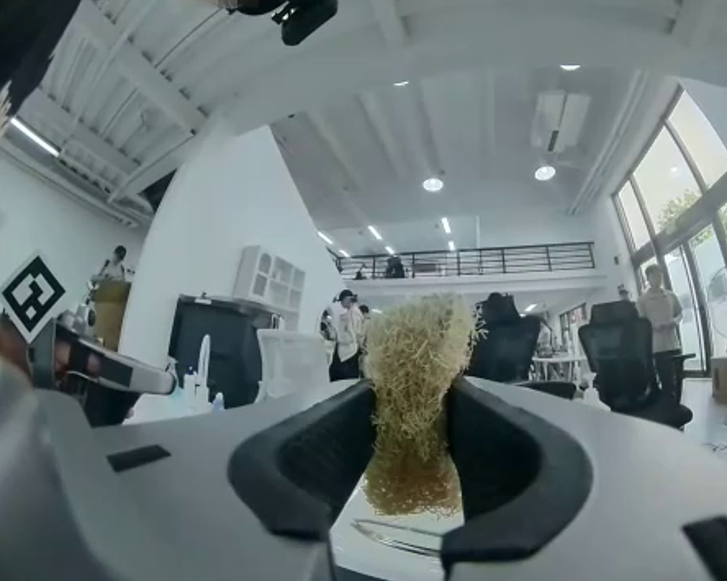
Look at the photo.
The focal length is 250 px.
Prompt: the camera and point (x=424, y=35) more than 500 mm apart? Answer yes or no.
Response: Yes.

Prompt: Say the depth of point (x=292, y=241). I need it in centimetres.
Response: 372.0

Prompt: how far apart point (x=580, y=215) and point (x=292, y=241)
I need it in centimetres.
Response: 669.7

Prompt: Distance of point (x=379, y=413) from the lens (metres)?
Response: 0.103

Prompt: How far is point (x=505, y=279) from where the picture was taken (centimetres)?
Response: 512.8

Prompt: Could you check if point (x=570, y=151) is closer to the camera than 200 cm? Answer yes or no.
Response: No.

